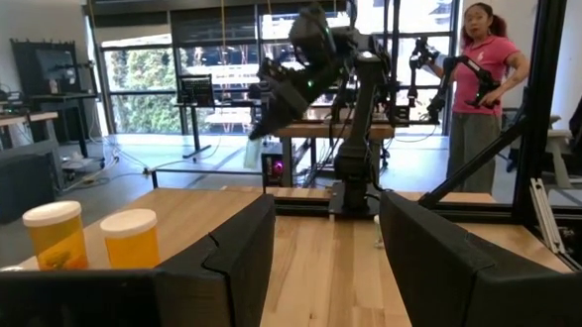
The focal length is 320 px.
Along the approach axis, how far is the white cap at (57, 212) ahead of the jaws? about 17.0 cm
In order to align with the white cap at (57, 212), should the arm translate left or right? left
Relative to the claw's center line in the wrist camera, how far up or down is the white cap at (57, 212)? down: 10.4 cm
